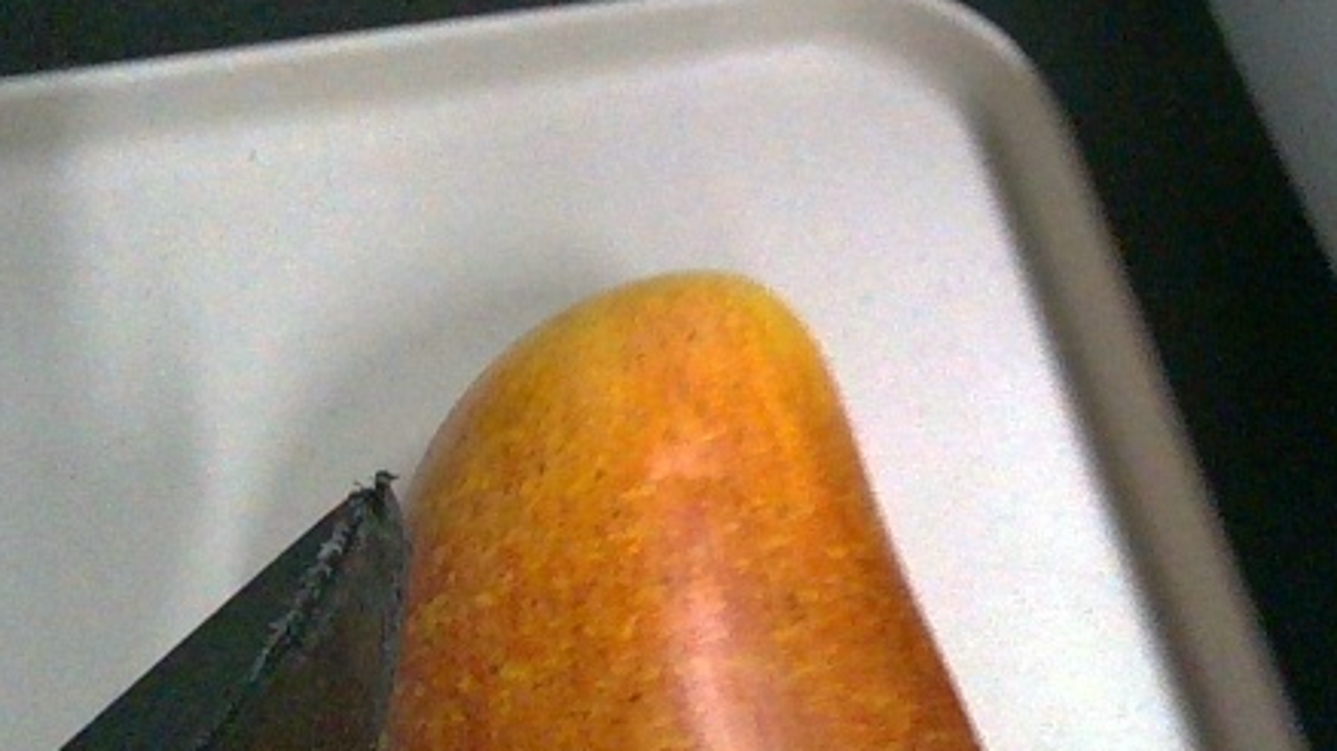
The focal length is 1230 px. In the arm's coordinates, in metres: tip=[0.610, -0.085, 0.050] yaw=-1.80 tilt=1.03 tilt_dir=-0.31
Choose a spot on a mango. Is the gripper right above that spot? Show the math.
Mango: at (682, 740)
Spot straight below the gripper: (868, 593)
Gap right in the image ≈ -0.017 m
Gap up in the image ≈ -0.013 m
Image right, in the arm's axes = (cos(yaw), sin(yaw)) = (cos(-1.80), sin(-1.80)) = (-0.227, -0.974)
Image up, in the arm's axes = (-sin(yaw), cos(yaw)) = (0.974, -0.227)
Move = gap right * image right + gap up * image up = -0.017 * (-0.227, -0.974) + (-0.013) * (0.974, -0.227) = (-0.009, 0.020) m
Target = tip + move = (0.610, -0.085) + (-0.009, 0.020) = (0.601, -0.065) m
Distance to move = sqrt((-0.009)^2 + 0.020^2) = 0.022 m
Lined up (within 0.02 m)? 0.022 >= 0.02, so no
